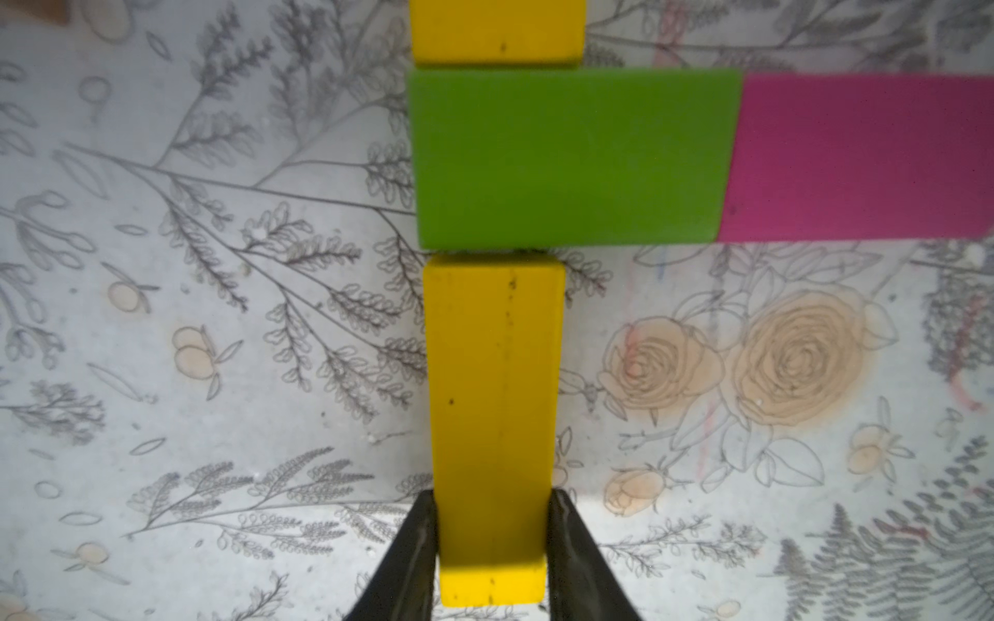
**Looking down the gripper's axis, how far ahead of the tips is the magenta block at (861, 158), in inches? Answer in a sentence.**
Along where the gripper points, the separation between its tips and the magenta block at (861, 158) is 0.5in.

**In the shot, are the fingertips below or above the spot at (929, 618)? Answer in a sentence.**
In the shot, the fingertips are above the spot at (929, 618).

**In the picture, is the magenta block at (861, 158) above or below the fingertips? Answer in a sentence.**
In the picture, the magenta block at (861, 158) is above the fingertips.

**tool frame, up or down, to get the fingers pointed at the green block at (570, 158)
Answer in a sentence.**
In the gripper frame, the vertical direction toward the green block at (570, 158) is up.

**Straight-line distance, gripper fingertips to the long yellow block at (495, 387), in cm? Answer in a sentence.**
The long yellow block at (495, 387) is located 4.0cm from the end effector's fingertips.

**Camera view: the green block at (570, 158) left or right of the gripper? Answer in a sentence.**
From the hand's current position, the green block at (570, 158) is to the right.

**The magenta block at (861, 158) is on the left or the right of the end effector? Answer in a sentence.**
Measured against the claw, the magenta block at (861, 158) lies right.

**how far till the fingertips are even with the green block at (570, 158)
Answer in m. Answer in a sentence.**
In the pointing direction, the distance still to close between the jaws and the green block at (570, 158) is 0.008m.

